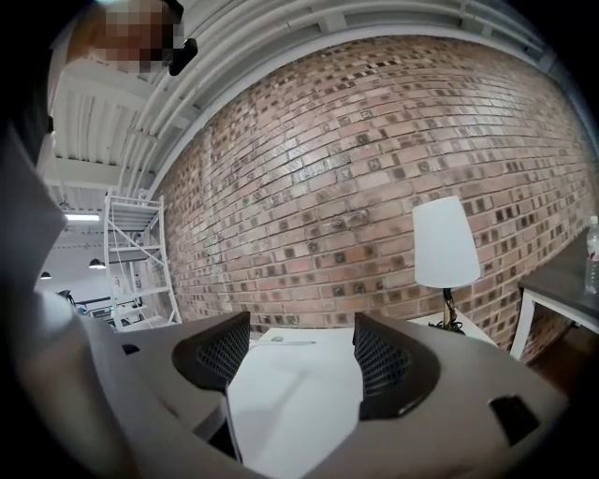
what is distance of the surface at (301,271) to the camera around 569 millimeters
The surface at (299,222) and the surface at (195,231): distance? around 825 millimeters
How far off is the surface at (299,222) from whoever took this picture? around 568 millimeters
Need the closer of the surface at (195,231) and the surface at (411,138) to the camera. the surface at (411,138)
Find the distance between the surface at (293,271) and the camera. around 584 millimeters
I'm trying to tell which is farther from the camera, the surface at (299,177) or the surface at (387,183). the surface at (299,177)
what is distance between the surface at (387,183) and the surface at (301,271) around 467 millimeters
